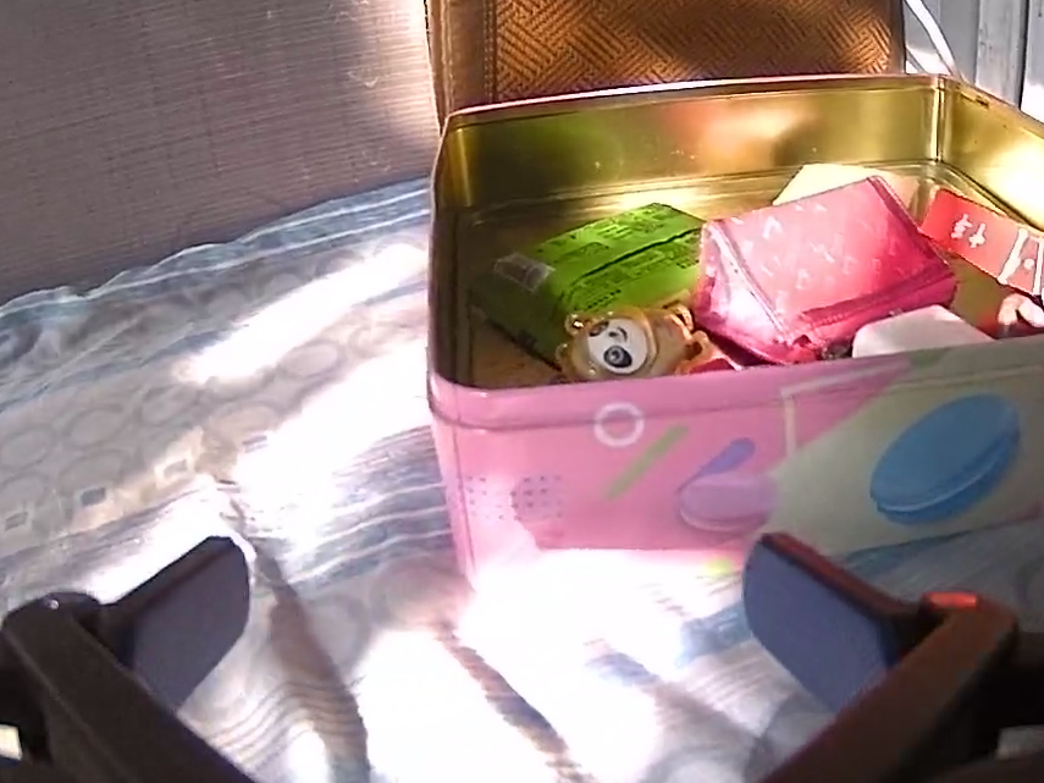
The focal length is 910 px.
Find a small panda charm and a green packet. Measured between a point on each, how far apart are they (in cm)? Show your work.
Small panda charm: at (625, 342), depth ≈ 32.8 cm
Green packet: at (625, 260), depth ≈ 39.5 cm
Gap across the image ≈ 3.6 cm
Depth gap = 39.5 − 32.8 = 6.7 cm
Total distance = √(gap across the image² + depth gap²) = √(3.6² + 6.7²) = 7.6 cm
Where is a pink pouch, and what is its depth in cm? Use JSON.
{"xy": [795, 276], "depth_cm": 34.9}
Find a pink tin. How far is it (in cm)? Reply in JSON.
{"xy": [856, 453], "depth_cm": 24.0}
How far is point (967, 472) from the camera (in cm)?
24.6
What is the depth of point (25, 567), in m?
0.29
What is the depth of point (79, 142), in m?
0.43
